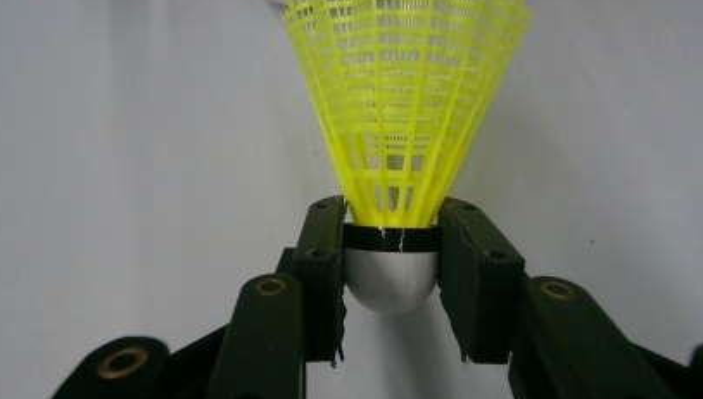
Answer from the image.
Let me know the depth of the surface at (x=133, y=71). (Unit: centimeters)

about 17.6 cm

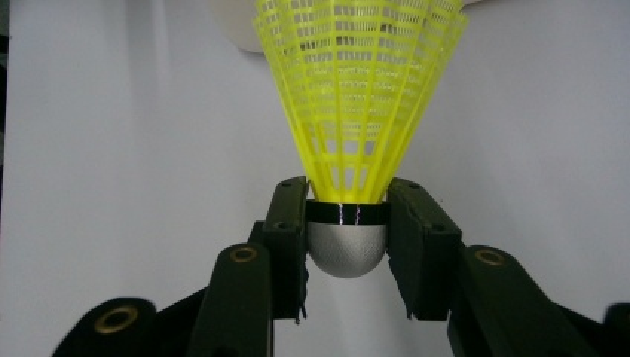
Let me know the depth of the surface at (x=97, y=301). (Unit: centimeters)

about 18.0 cm

